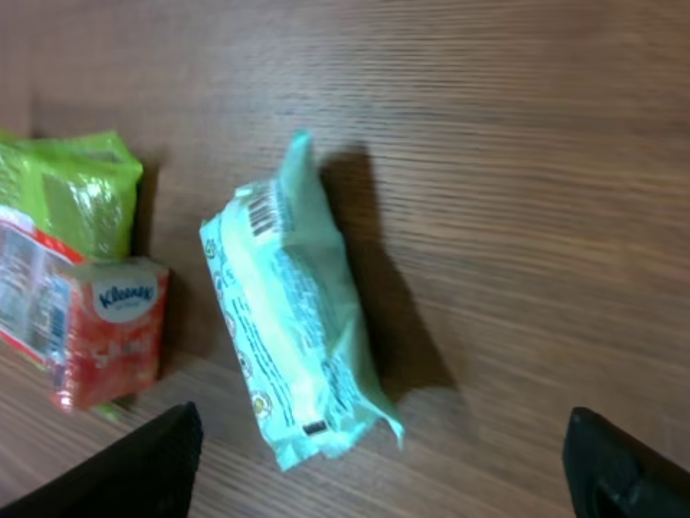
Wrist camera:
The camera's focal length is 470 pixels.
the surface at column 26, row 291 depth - 313 mm.
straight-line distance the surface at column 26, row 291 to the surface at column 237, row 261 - 197 mm.
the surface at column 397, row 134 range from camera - 191 mm.
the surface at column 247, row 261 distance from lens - 192 mm.
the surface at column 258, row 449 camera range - 250 mm.
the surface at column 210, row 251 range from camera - 218 mm.
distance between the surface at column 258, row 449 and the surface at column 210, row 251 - 110 mm.
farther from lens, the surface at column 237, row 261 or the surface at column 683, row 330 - The surface at column 237, row 261.
